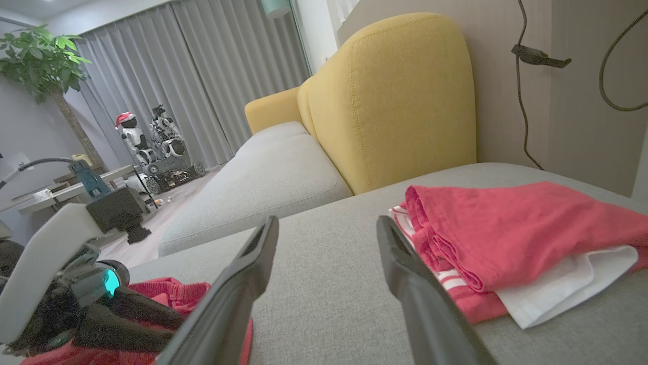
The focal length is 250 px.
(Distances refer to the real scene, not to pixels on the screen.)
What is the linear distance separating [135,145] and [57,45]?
121.2 centimetres

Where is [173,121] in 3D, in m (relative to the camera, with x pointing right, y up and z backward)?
(-2.051, 1.097, -3.359)

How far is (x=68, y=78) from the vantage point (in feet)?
8.104

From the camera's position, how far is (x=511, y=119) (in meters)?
0.494

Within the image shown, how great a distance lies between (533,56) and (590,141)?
0.213 meters

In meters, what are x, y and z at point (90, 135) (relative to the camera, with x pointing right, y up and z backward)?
(-2.867, 0.821, -2.958)

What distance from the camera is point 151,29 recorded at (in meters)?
3.003

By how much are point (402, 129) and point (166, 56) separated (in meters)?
3.785

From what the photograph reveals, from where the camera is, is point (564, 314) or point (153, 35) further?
point (153, 35)

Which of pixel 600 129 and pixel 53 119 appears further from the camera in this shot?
pixel 53 119

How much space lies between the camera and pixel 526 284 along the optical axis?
7.85 inches

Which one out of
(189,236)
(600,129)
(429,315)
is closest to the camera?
(429,315)

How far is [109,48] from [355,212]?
4.253 m

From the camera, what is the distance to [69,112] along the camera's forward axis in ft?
8.765

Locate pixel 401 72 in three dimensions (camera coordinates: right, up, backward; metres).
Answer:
(0.160, 0.272, -0.521)

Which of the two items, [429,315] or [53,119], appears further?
[53,119]

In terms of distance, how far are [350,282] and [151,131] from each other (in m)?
3.869

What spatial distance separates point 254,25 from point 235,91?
855 mm

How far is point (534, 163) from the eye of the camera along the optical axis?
18.81 inches

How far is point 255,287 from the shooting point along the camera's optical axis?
83mm

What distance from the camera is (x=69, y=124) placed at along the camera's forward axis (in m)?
2.660

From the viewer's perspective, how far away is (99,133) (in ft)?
10.515

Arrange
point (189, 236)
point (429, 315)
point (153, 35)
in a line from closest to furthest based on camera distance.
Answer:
point (429, 315) → point (189, 236) → point (153, 35)
